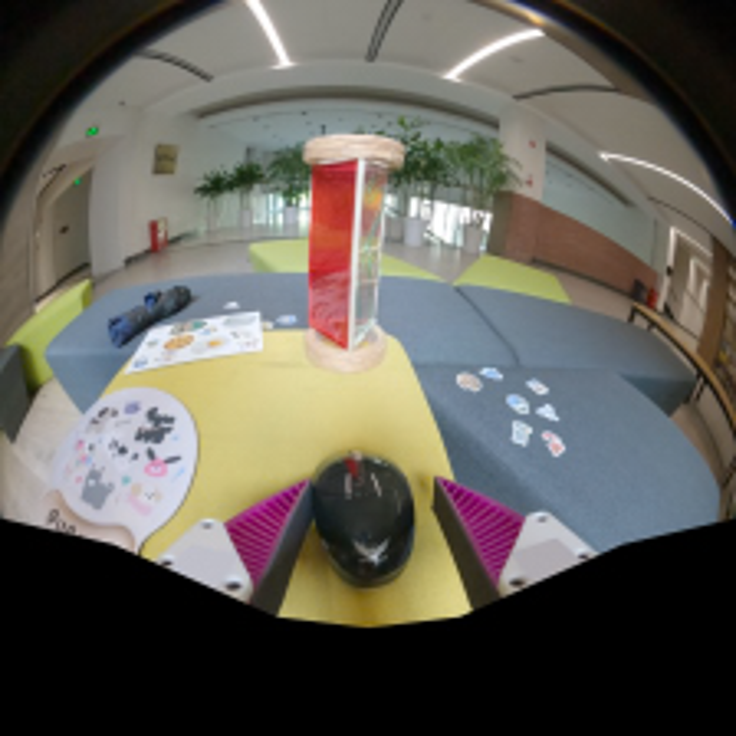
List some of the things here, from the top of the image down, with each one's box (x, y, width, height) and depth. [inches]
green potted plant: [447, 135, 72, 118]; 124.6 in
green potted plant: [266, 145, 46, 78]; 189.1 in
green potted plant: [227, 161, 39, 66]; 185.0 in
green potted plant: [194, 168, 36, 65]; 181.3 in
red fire extinguisher: [148, 217, 20, 36]; 139.3 in
green bench: [250, 240, 190, 39]; 40.5 in
green bench: [453, 256, 119, 46]; 44.0 in
dark blue folded umbrella: [108, 286, 83, 62]; 19.7 in
small sticker: [457, 371, 26, 20]; 16.2 in
small sticker: [506, 394, 23, 20]; 14.9 in
small sticker: [513, 421, 19, 26]; 12.7 in
small sticker: [542, 430, 23, 27]; 12.3 in

